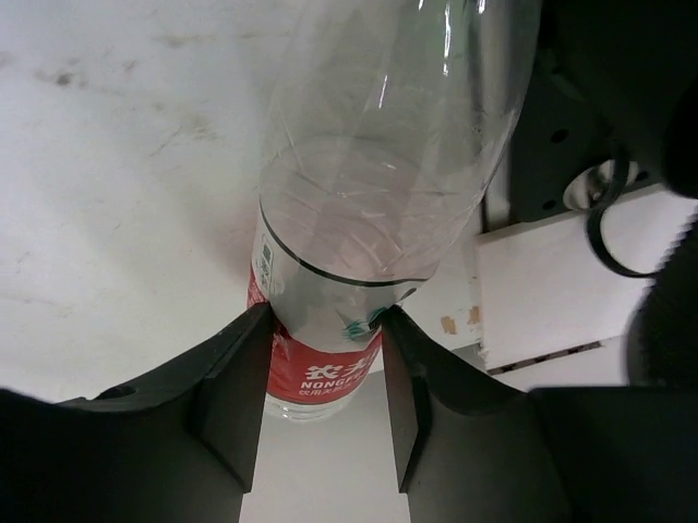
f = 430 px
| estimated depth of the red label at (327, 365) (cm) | 14.7 |
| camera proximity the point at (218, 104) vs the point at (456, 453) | point at (456, 453) |
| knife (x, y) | no knife visible |
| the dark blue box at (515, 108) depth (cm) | not in the image |
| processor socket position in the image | no processor socket visible |
